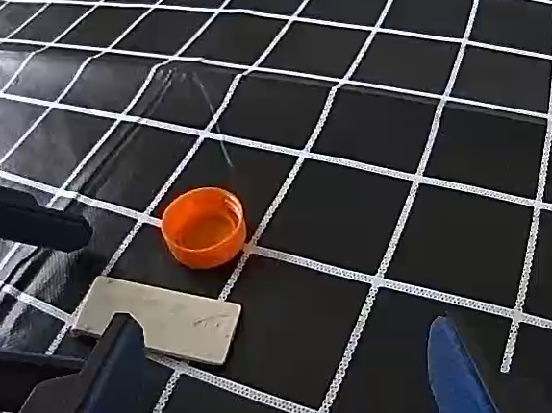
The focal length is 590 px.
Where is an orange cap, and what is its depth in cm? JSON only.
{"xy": [204, 223], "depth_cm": 21.4}
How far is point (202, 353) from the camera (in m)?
0.178
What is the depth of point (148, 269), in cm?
20.8
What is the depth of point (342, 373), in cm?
17.2
